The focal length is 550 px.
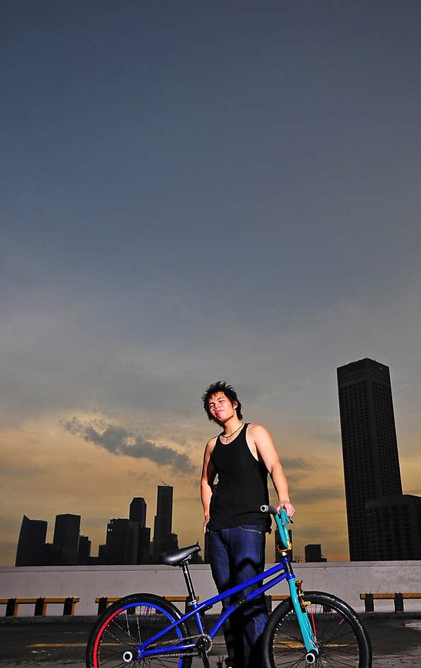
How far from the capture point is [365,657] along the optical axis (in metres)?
3.27

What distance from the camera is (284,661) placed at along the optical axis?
435 centimetres

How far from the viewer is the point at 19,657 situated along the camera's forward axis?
6198mm

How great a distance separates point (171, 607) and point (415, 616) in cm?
941

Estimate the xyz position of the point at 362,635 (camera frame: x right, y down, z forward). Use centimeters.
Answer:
(98, 196, 329)

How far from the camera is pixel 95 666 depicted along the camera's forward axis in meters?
3.60

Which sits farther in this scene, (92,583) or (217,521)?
(92,583)

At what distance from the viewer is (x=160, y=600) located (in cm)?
379

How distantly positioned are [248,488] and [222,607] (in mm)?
905

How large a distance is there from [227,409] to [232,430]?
0.61 ft

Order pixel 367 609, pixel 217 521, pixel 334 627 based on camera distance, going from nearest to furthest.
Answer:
pixel 334 627, pixel 217 521, pixel 367 609

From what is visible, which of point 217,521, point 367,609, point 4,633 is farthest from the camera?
point 367,609

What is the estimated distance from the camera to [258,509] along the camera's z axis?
13.4ft

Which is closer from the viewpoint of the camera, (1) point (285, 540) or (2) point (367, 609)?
(1) point (285, 540)

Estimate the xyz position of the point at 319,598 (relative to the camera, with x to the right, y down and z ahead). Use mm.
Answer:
(751, 1839, 3547)

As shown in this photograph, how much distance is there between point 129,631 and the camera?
3735 millimetres

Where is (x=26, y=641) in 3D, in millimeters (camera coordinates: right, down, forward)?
(-2672, 4528, 7745)

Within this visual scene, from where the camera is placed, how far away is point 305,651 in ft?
11.3

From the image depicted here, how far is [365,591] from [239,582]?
34.9 ft

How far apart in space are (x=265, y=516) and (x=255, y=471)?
360 millimetres

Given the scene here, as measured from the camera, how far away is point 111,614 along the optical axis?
375cm

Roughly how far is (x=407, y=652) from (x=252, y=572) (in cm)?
339
